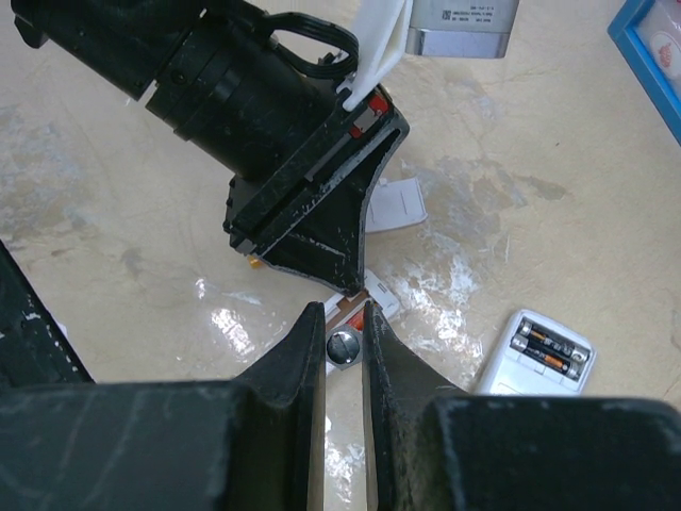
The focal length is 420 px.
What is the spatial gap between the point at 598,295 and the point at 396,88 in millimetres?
207

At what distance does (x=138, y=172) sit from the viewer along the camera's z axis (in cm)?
32.3

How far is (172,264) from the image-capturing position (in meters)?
0.304

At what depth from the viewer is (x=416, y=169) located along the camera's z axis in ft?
0.999

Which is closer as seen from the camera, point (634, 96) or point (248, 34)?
point (248, 34)

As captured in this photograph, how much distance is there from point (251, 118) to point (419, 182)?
15.9cm

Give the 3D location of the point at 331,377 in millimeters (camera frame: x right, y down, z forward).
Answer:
(-12, 77, 279)

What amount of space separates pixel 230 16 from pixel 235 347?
203 mm

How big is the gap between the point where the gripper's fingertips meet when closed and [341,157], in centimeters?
7.4

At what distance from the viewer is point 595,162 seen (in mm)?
295

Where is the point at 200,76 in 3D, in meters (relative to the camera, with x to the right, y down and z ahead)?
(-0.057, -0.071, 0.159)

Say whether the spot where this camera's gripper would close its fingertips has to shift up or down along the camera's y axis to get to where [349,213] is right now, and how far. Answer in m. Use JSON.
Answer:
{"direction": "up", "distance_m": 0.043}

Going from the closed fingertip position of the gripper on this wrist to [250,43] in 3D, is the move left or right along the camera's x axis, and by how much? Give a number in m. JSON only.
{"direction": "left", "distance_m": 0.038}

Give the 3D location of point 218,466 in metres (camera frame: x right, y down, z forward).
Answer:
(-0.011, 0.018, 0.036)

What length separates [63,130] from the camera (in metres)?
0.336

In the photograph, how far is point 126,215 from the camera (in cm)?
31.6

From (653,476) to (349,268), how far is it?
214 mm

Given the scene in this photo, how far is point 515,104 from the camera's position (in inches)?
12.19

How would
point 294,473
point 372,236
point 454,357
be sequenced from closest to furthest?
point 294,473
point 454,357
point 372,236

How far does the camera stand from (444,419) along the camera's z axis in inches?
1.39

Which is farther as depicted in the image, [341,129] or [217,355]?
[217,355]

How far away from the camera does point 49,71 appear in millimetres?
350

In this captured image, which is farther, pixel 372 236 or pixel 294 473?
pixel 372 236

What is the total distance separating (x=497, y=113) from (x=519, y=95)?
0.023 meters

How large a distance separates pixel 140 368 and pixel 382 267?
7.18 inches

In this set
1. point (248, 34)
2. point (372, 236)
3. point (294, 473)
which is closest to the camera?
point (294, 473)

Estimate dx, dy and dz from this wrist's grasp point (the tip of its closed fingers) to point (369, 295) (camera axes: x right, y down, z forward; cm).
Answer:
(1.5, 0.4, 12.0)
